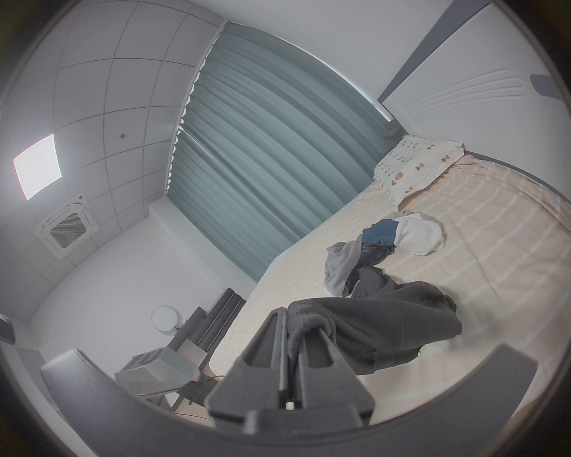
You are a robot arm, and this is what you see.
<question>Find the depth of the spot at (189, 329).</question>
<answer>6.4 ft</answer>
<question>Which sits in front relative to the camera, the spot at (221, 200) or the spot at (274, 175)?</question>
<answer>the spot at (274, 175)</answer>
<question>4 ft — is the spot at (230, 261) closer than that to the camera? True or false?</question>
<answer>false</answer>
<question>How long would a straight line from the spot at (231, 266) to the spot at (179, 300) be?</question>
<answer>4.0 ft</answer>
